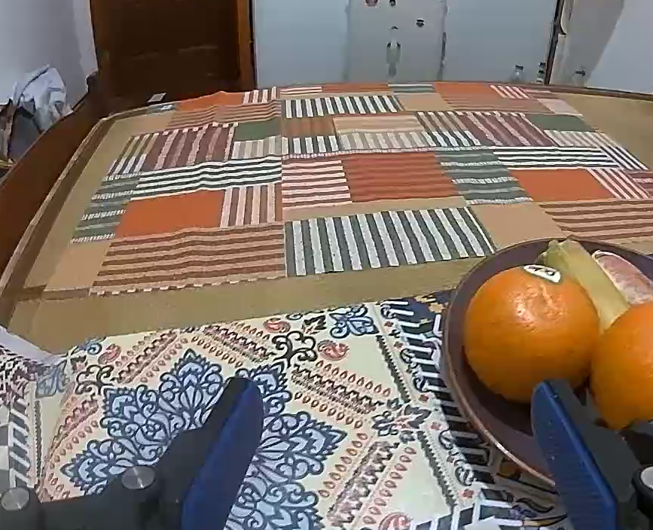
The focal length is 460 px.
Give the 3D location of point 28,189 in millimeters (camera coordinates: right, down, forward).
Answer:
(-563, -136, 725)

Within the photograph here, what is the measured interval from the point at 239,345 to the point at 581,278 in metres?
0.200

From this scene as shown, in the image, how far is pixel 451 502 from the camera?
0.594ft

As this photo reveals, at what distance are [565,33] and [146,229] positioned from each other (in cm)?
187.9

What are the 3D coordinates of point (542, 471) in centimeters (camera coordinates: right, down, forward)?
(8.7, 8.7, 16.3)

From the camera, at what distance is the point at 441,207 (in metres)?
0.710

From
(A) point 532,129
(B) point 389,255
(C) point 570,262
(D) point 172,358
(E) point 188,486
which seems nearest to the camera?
(E) point 188,486

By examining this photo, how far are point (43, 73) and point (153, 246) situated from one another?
140.8 cm

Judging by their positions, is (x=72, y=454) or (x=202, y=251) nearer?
(x=72, y=454)

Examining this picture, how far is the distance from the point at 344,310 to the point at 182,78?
2.553 metres

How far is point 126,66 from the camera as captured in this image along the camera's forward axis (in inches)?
92.14

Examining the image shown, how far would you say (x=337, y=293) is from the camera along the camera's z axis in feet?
1.864

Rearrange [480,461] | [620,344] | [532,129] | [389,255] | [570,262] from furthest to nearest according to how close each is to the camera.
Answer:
[532,129] → [389,255] → [570,262] → [480,461] → [620,344]

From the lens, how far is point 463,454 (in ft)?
0.657

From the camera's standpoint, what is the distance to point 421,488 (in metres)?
0.189

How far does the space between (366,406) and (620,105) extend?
1437 millimetres

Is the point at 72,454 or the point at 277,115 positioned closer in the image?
the point at 72,454

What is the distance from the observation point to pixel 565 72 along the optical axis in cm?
186.7

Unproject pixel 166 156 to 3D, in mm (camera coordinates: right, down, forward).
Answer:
(-334, -219, 899)

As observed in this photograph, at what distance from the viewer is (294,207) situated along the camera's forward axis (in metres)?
0.723

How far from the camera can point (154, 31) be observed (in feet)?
7.354

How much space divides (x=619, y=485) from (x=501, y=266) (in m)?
0.219

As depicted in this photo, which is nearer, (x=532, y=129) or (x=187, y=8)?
(x=532, y=129)
